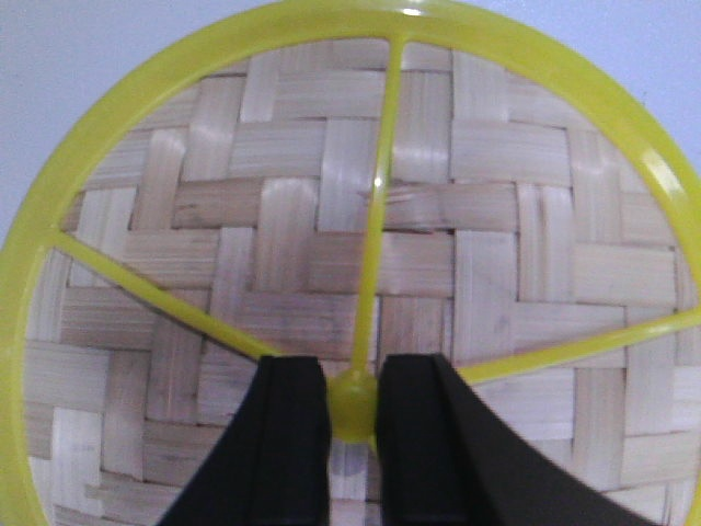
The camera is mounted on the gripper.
What's the distance to pixel x=467, y=460 from the camera position?
8.0 cm
How far is it from pixel x=194, y=481 over to pixel x=467, y=460?
4.0 cm
So how far away from us is pixel x=334, y=98 in this picture?
14.9 cm
Report the depth value at pixel x=490, y=54.
15.4 cm
what is distance of pixel x=400, y=34 to the camera
15.4 cm
Hey, which is nearer the camera, pixel x=313, y=140 or pixel x=194, y=481?
pixel x=194, y=481
